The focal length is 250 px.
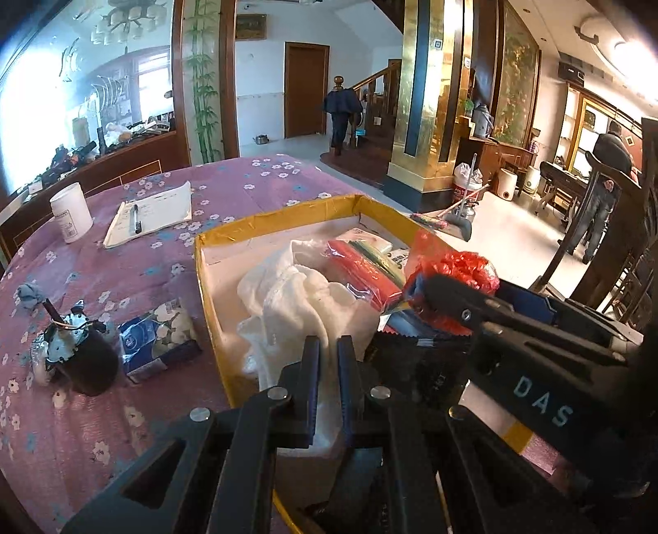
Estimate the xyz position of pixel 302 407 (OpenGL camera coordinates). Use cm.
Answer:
(-0.8, -4.3, -7.5)

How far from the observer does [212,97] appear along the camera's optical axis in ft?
3.094

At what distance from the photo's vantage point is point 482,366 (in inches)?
2.40

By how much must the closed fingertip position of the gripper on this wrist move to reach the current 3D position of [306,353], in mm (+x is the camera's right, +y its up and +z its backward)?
(-9, 2, 25)

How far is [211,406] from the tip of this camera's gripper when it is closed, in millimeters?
106

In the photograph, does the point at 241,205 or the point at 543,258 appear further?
the point at 543,258

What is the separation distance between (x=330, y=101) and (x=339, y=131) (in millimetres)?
424

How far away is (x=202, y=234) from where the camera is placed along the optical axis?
0.815 ft

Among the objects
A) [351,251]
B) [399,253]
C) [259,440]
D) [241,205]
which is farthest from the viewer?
[241,205]

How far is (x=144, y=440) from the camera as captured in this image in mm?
119

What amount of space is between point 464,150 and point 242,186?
2.248 metres

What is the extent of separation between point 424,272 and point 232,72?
50.96 inches

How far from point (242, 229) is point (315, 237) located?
9.4 cm

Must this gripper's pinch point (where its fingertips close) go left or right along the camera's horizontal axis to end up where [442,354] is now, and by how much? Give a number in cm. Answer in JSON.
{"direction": "right", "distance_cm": 5.8}

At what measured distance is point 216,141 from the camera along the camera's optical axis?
1.112 metres

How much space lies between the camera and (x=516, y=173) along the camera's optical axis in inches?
107.88

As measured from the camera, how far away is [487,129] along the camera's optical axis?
1780 millimetres

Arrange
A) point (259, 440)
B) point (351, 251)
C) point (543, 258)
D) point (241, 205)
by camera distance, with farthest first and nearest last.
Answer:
point (543, 258) → point (241, 205) → point (351, 251) → point (259, 440)

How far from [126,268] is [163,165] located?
949 mm

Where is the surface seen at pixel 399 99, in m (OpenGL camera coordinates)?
(0.604, 1.514, -1.696)

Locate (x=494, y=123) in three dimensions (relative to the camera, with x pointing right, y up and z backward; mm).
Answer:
(2019, 1867, -2151)

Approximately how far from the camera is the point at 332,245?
22.3cm

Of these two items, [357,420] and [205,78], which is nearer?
[357,420]

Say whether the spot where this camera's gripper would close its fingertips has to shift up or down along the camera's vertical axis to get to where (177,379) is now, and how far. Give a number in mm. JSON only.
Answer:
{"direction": "down", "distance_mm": 47}

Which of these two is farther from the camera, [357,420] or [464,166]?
[464,166]

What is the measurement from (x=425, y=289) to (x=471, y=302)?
0.116ft

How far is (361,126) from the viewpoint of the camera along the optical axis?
10.267ft
